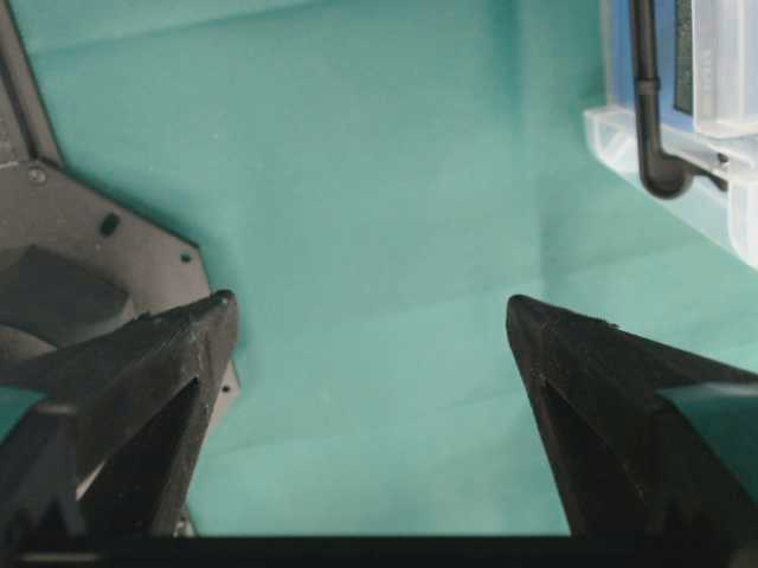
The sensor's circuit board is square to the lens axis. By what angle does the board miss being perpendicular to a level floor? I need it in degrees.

65 degrees

